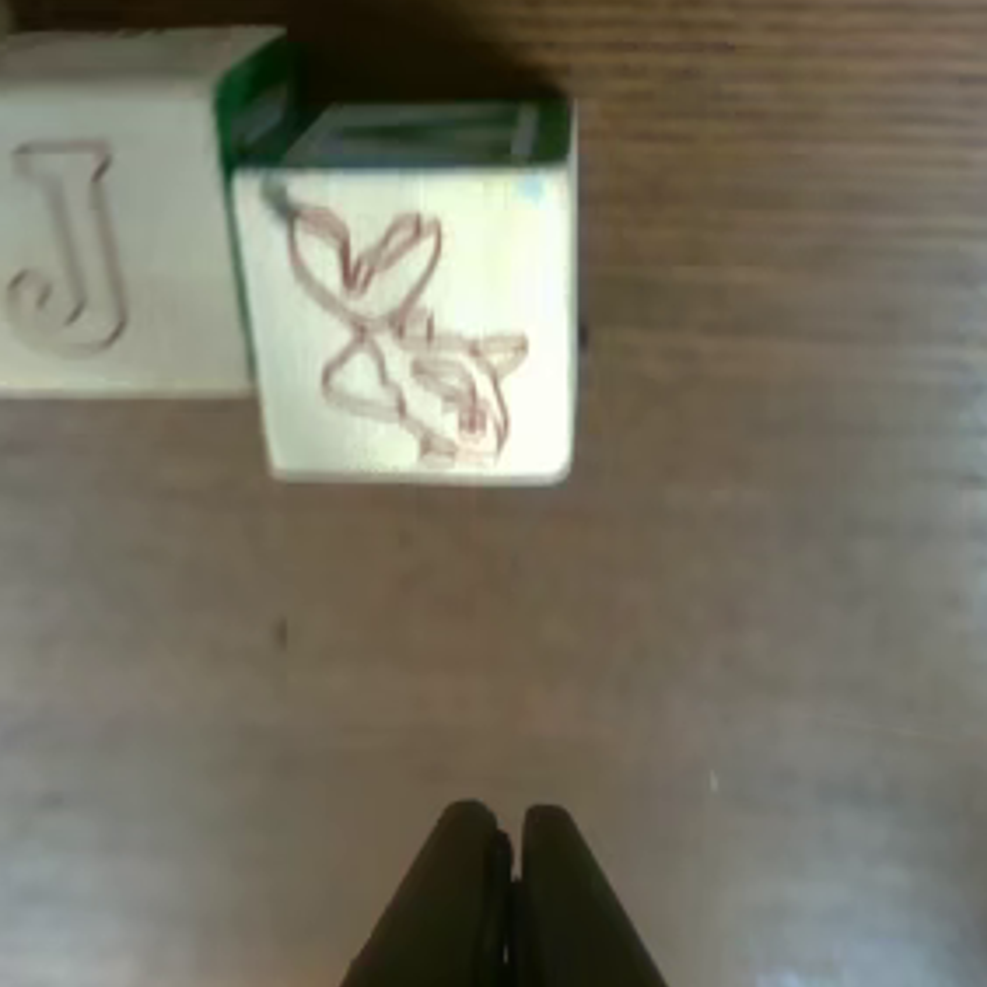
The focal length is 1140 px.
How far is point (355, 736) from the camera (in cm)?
16.9
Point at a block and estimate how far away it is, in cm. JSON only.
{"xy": [407, 201], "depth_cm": 10.0}
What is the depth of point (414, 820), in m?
0.176
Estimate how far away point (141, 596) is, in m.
0.160
